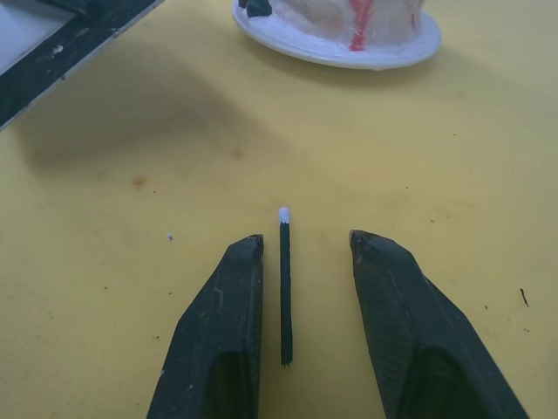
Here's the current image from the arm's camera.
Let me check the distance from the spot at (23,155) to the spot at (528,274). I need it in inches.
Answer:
approx. 7.0 in
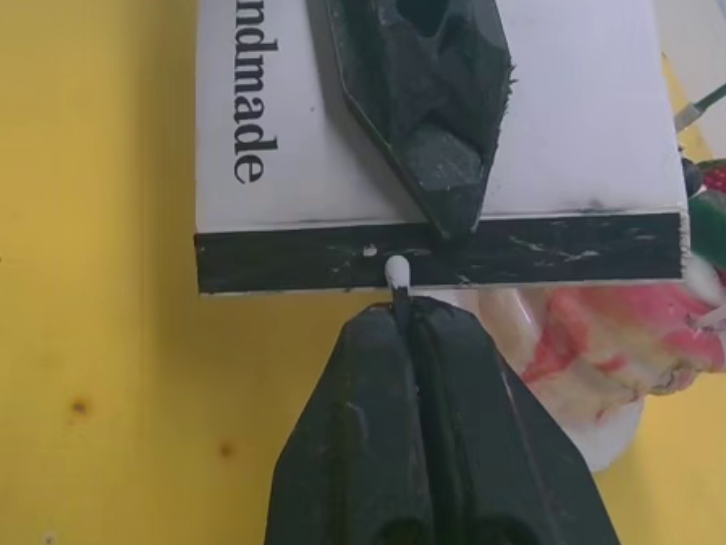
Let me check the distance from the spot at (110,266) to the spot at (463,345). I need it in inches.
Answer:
approx. 4.4 in
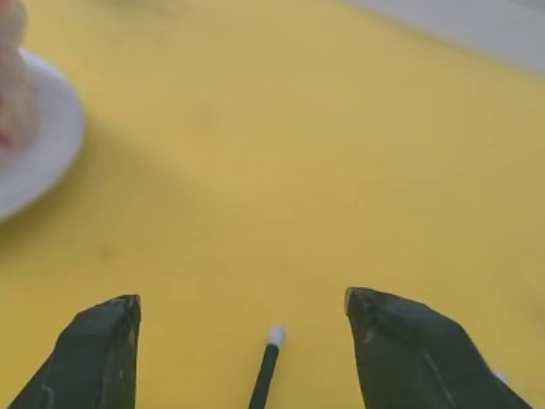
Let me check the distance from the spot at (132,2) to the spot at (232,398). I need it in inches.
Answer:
approx. 9.7 in
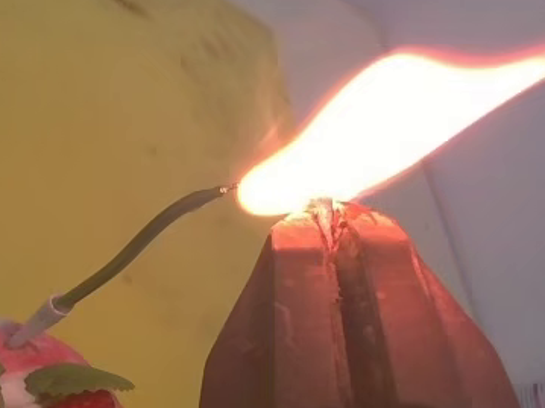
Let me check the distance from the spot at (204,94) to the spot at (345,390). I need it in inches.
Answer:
approx. 14.3 in
